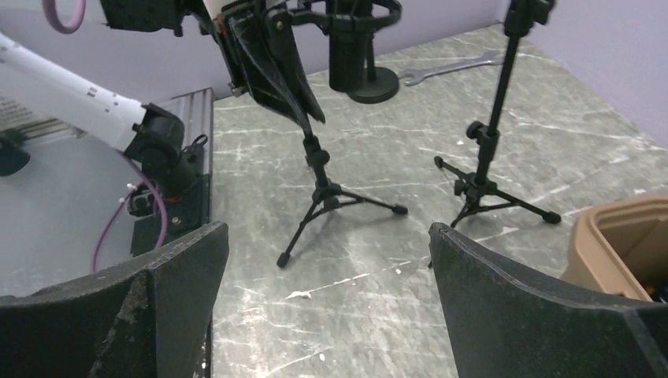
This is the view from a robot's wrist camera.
### If I crop a thin strip at a time from the right side, which of the small tripod @ <485, 138> or the black microphone @ <349, 42> stays in the picture longer?
the black microphone

### If this photo were rotated 90 degrees clockwise, would the black microphone @ <349, 42> be below or above the small tripod @ <485, 138>?
above

